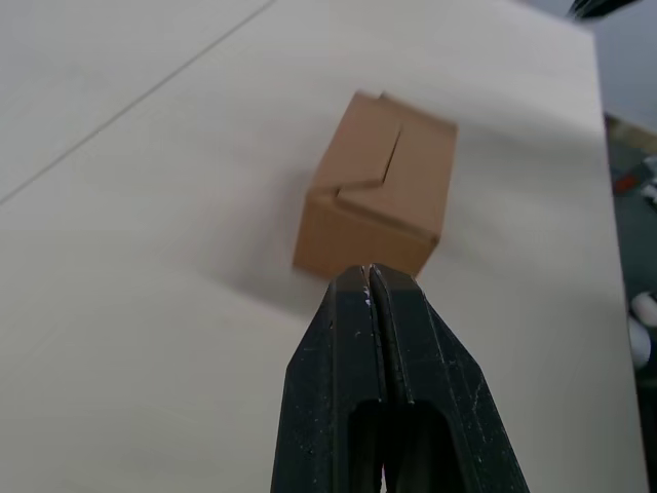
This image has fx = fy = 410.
The z-distance from the camera to the spot at (x=247, y=291) is 21.6 centimeters.
The z-distance from the camera to the spot at (x=342, y=350) is 6.3 centimeters.
The z-distance from the camera to the spot at (x=378, y=158) is 21.3 centimeters.
The z-distance from the camera to the spot at (x=401, y=230) is 19.3 centimeters.
The z-distance from the camera to the spot at (x=631, y=415) is 21.8 centimeters.
